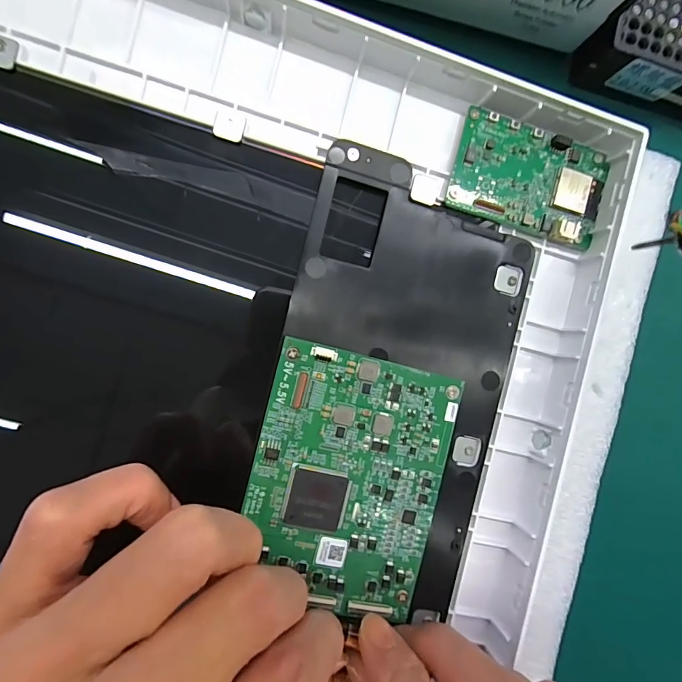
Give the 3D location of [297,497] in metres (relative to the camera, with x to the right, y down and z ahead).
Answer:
(-0.016, 0.056, 0.147)

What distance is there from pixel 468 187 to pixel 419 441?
10.0 centimetres

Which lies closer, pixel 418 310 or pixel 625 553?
pixel 418 310

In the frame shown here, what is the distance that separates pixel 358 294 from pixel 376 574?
10.4 cm

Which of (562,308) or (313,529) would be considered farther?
(562,308)

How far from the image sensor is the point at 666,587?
50.4cm

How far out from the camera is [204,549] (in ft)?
0.318

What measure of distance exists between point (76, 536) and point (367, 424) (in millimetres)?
91

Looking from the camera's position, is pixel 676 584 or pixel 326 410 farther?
pixel 676 584

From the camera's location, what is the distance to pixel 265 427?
14.5cm

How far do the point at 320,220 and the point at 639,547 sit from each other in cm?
64.8

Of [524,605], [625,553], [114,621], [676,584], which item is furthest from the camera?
[625,553]

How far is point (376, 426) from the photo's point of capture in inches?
5.94

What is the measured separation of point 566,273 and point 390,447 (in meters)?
0.106

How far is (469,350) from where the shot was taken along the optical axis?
6.40 inches

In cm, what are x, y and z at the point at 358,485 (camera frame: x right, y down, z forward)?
(0.7, 5.3, 15.1)

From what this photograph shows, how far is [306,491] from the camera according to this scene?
0.147 m

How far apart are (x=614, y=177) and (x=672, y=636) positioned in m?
0.622

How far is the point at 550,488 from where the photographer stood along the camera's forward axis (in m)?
0.159

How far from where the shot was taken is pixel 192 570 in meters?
0.095

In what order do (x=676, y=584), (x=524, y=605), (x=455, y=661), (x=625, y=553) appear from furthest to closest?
(x=625, y=553) → (x=676, y=584) → (x=524, y=605) → (x=455, y=661)

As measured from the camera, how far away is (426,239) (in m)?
0.157

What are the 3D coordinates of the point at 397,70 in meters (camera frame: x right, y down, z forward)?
(0.021, -0.103, 0.156)
